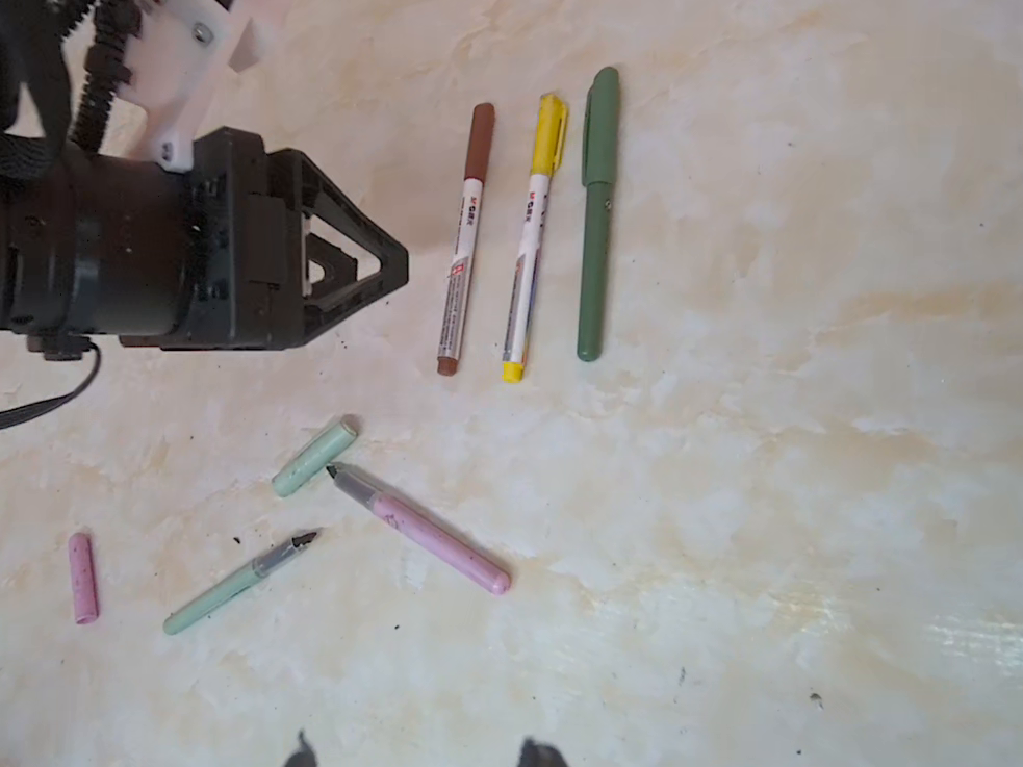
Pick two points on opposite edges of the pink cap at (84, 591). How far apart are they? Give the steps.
Actual size ≈ 5.9 cm
Endpoints: (78, 533), (88, 623)
Size in pixels = √((88 - 78)² + (623 - 533)²) = 91 px
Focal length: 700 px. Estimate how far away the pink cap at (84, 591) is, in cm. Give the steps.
Depth = focal length · actual size / size in pixels = 700 · 5.9 / 91 = 45.4 cm
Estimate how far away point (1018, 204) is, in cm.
25.1
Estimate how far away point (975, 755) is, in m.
0.223
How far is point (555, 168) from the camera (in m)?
0.356
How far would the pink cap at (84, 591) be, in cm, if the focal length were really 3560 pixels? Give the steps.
Depth = focal length · actual size / size in pixels = 3560 · 5.9 / 91 = 230.8 cm
